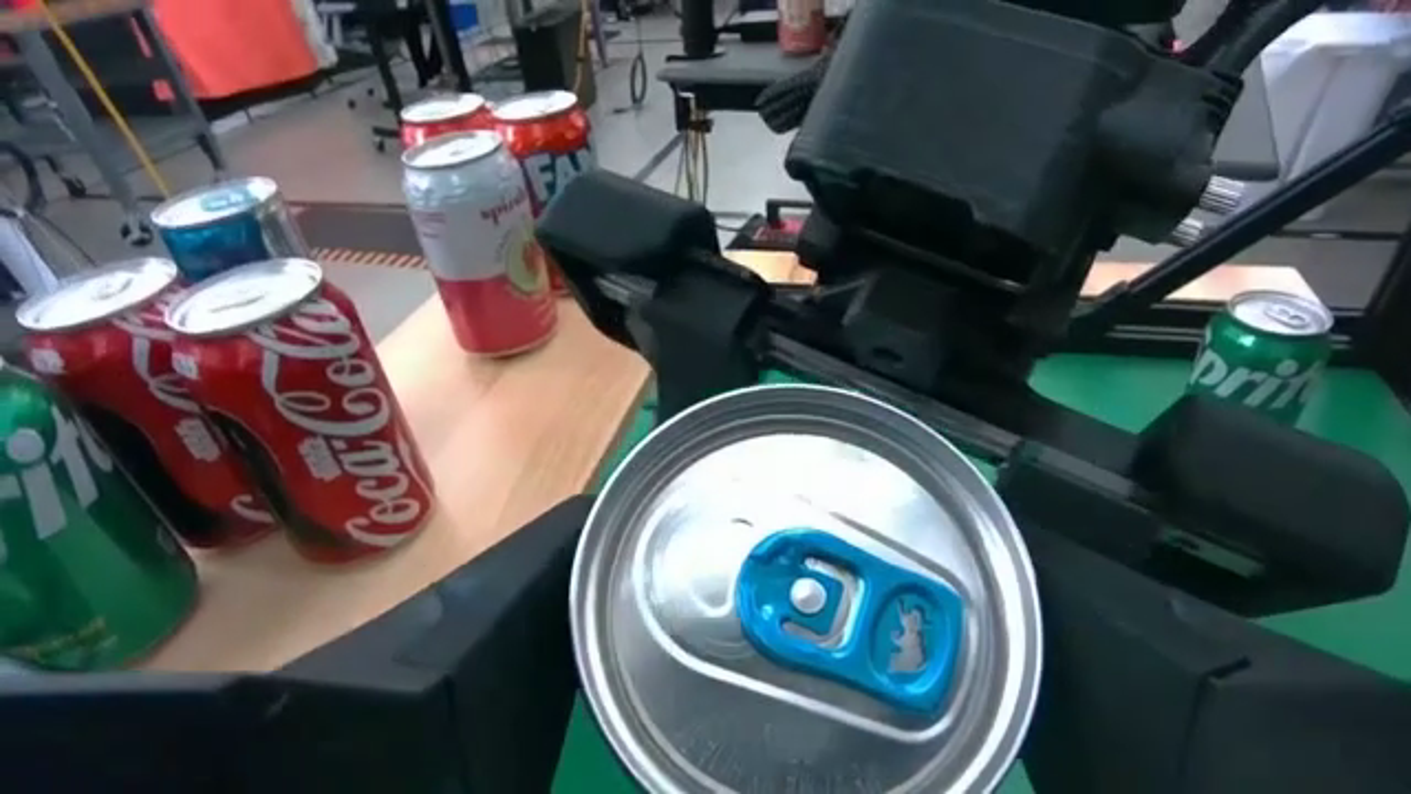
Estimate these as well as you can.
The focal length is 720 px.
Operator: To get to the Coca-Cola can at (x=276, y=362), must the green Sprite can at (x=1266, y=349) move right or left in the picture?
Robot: left
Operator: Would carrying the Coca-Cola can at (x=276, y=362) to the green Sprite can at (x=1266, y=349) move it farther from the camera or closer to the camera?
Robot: farther
